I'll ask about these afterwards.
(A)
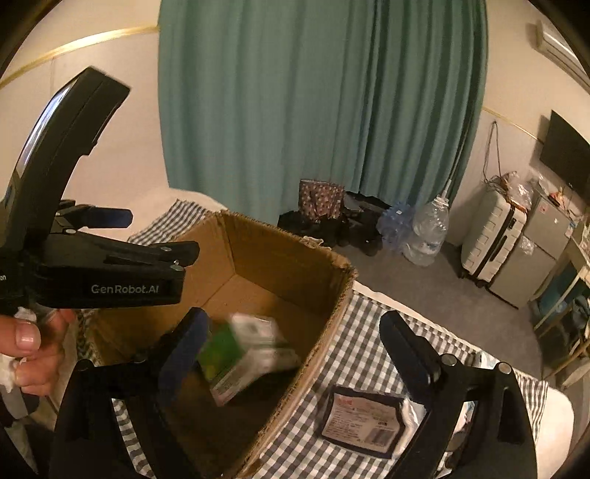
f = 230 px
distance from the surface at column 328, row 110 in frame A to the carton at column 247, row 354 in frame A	1.407 metres
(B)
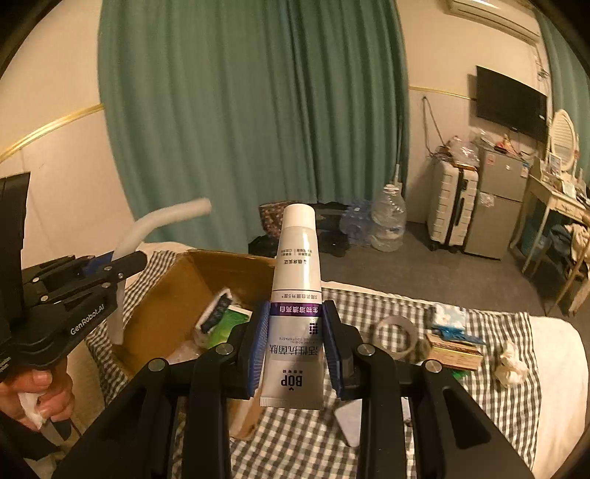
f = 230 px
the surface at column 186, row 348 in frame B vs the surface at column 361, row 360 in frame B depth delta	0.261 metres
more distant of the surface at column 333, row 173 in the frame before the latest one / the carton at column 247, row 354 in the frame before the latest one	The surface at column 333, row 173 in the frame before the latest one
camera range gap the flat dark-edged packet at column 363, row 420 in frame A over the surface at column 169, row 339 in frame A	0.143 metres
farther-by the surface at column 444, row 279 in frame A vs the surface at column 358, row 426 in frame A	0.996 metres
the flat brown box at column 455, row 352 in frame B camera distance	0.244 metres
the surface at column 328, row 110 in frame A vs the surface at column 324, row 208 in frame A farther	The surface at column 324, row 208 in frame A
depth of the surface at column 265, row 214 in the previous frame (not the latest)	1.134 metres
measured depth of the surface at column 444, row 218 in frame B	1.249 metres
